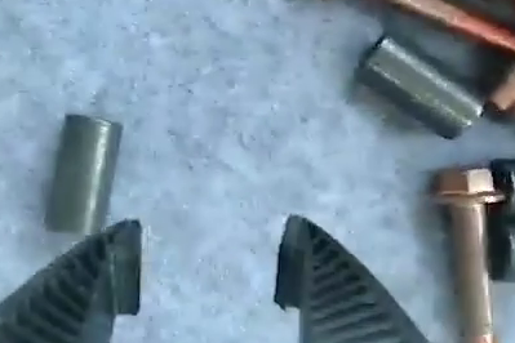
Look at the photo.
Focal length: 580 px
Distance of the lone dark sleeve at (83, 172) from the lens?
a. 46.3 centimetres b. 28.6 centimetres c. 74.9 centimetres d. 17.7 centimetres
d
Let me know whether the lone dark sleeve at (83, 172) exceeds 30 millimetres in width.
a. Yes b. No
b
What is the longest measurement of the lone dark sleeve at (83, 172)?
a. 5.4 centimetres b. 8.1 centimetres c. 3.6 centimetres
c
